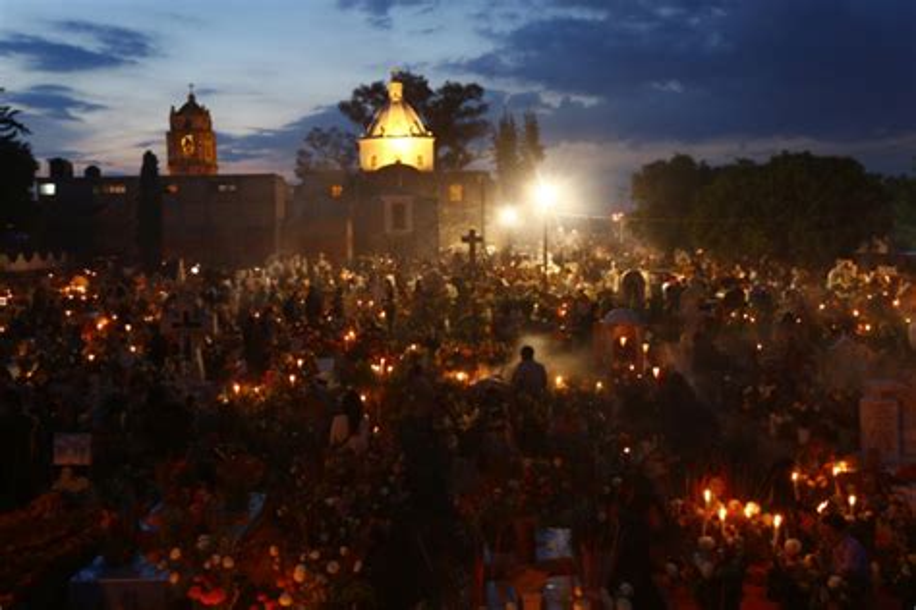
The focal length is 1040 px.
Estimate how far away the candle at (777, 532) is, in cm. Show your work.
Edges: (777, 513), (775, 546)
True span ≈ 27.9 cm
Span in the image = sqrt((777 - 775)^2 + (546 - 513)^2) = 33 px
Depth = focal length * true span / span in the image = 1040 * 27.9 / 33 = 879.3 cm
